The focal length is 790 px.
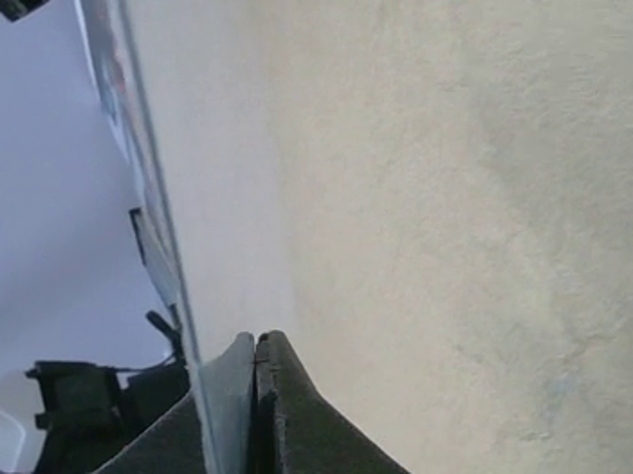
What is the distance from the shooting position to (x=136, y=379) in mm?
618

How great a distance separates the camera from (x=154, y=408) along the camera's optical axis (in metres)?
0.604

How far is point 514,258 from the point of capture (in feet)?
0.536

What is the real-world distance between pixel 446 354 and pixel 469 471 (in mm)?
35

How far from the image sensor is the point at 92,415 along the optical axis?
0.581m

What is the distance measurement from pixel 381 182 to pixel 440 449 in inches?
3.22

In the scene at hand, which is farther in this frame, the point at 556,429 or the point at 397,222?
the point at 397,222

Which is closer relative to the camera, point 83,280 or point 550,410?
point 550,410

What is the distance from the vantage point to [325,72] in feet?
0.752

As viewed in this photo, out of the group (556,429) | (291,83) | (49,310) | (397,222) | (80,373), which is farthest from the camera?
(49,310)

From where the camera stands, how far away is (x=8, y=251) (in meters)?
0.831

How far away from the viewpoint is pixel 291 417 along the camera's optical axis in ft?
0.318

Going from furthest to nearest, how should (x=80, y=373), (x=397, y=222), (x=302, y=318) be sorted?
(x=80, y=373) → (x=302, y=318) → (x=397, y=222)

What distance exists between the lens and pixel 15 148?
79.2 cm

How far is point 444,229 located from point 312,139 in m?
0.078

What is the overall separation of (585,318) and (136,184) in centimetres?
75.7

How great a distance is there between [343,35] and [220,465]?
0.149 meters

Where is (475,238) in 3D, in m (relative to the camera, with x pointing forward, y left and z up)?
(0.176, -0.035, -0.001)

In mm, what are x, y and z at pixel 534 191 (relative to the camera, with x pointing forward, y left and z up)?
(150, -40, 8)

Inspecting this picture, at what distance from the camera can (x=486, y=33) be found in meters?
0.149

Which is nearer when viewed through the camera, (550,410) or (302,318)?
(550,410)

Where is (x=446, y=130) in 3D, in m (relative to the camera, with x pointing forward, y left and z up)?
(0.175, -0.028, 0.023)

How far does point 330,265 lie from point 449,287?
8.7cm
